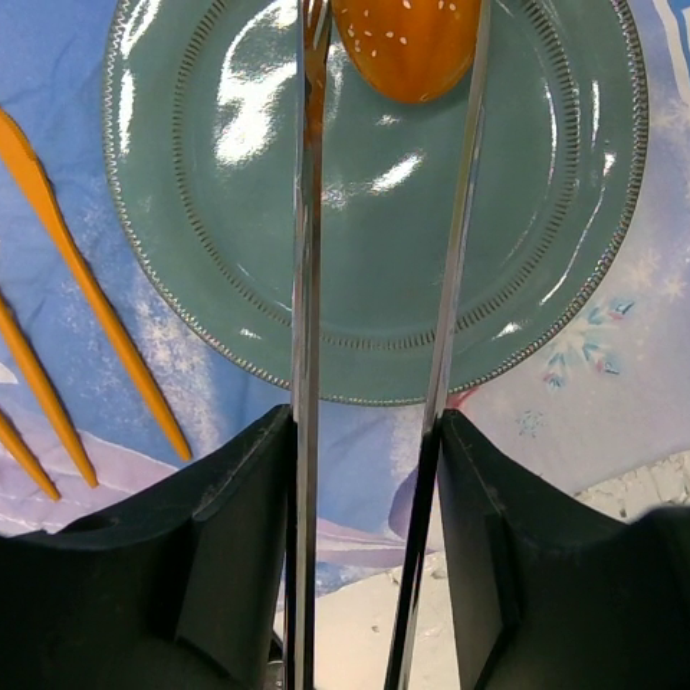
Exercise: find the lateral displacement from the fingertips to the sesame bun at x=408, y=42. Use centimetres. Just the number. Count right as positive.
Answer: 1.1
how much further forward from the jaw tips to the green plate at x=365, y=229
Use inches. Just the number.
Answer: 4.7
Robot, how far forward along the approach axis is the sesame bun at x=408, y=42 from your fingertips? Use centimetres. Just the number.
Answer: 11.6
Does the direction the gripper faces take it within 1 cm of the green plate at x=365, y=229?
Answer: no
